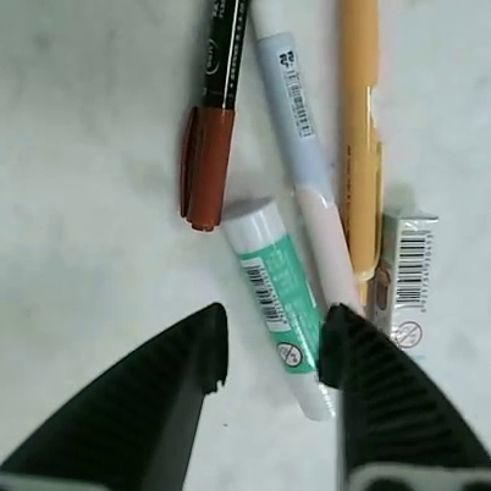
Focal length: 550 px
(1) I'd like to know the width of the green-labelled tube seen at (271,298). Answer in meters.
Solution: Approx. 0.019 meters.
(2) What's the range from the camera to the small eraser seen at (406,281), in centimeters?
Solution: Approx. 19.5 centimeters.
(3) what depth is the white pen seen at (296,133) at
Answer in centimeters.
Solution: Approx. 18.7 centimeters.
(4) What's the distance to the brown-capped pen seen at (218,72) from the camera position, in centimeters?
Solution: Approx. 17.6 centimeters.
